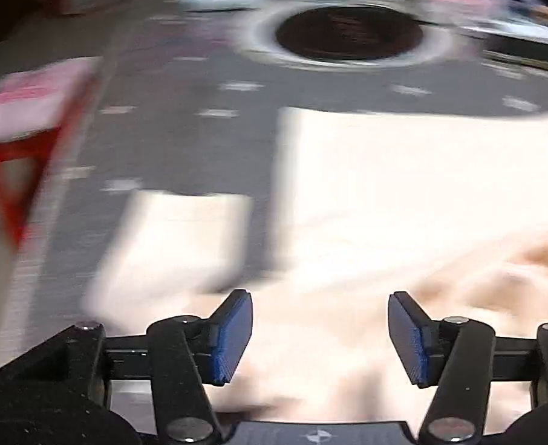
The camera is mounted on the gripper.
**Question:** At what distance from the camera does the spot at column 441, row 60 appear in inches? A rough figure will do. Digits only.
**Answer:** 19

**Question:** At what distance from the camera does the spot at column 392, row 130 appear in inches? A rough figure will do. Digits only.
**Answer:** 15

**Question:** At what distance from the camera does the spot at column 139, row 357 appear in inches? A rough figure will do. Digits only.
**Answer:** 4

